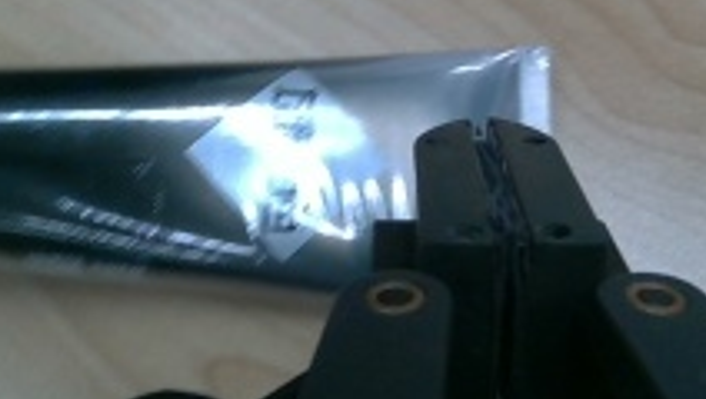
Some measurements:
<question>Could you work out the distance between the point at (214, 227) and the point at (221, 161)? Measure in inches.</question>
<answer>0.5 in</answer>
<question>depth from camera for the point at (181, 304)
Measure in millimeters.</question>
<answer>163 mm</answer>
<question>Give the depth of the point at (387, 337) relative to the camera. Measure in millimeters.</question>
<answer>66 mm</answer>
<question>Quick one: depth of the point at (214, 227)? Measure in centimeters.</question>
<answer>14.3 cm</answer>
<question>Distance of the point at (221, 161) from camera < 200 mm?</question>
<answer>yes</answer>
